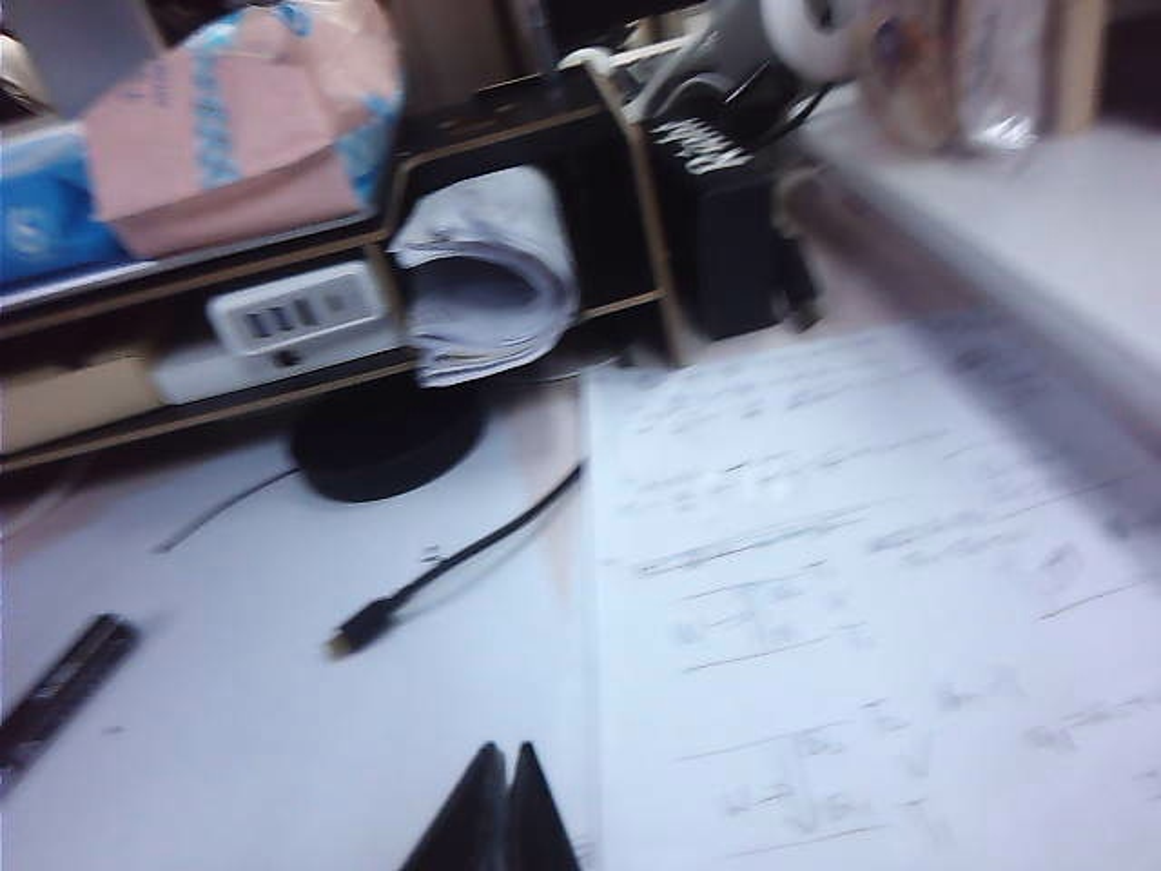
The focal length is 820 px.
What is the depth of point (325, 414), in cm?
42.4
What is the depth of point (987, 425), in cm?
33.3
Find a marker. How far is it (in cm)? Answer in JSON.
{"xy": [55, 697], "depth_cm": 30.9}
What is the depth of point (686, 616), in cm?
28.4
